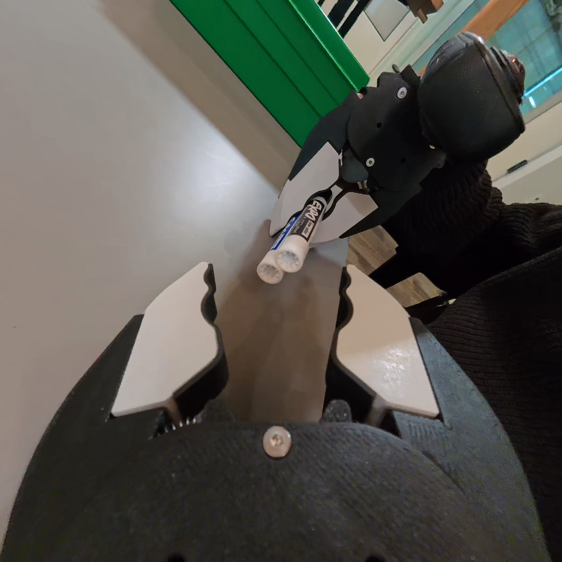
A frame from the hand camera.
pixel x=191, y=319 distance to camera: 9 cm
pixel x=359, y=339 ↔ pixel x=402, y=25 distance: 715 cm
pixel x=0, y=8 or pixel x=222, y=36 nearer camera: Pixel x=0, y=8
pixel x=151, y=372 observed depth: 7 cm
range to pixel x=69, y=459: 5 cm
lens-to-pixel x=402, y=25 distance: 461 cm
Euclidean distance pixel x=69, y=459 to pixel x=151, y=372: 2 cm
